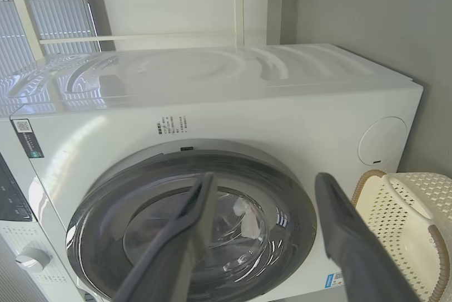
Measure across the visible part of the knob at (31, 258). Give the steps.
Actual span ≈ 5.1 cm
Edges: (21, 250), (43, 268)
Apparent span = √((43 - 21)² + (268 - 250)²) = 28 px
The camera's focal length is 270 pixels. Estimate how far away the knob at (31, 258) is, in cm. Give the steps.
Depth = focal length · actual span / apparent span = 270 · 5.1 / 28 = 49.2 cm
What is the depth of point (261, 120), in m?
0.441
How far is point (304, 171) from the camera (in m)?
0.515
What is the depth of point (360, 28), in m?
0.684
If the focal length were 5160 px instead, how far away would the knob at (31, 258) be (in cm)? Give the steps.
Depth = focal length · actual span / apparent span = 5160 · 5.1 / 28 = 939.9 cm
